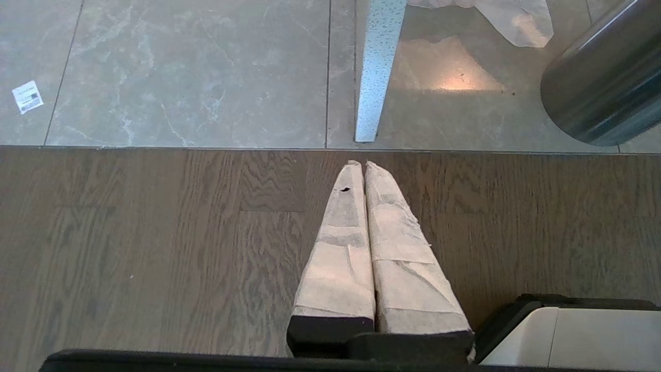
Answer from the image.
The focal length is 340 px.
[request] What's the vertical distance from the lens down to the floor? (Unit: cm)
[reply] 67 cm
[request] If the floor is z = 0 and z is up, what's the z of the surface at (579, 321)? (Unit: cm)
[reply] 26 cm
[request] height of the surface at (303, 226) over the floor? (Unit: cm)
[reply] 0 cm
